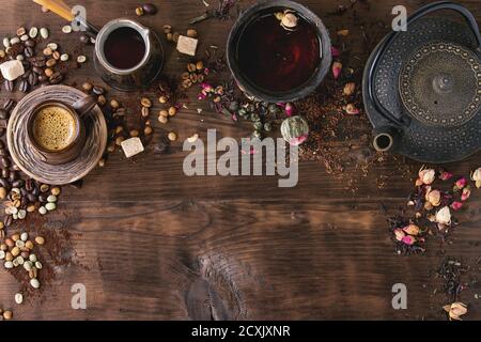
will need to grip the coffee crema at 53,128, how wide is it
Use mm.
That'd be about 47 mm.
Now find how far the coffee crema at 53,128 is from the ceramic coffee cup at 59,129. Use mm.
About 6 mm, straight-line.
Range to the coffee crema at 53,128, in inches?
Roughly 42.5 in from the viewpoint.
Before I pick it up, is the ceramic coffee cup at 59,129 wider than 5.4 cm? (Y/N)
Y
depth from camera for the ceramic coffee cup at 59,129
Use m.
That's 1.079 m.
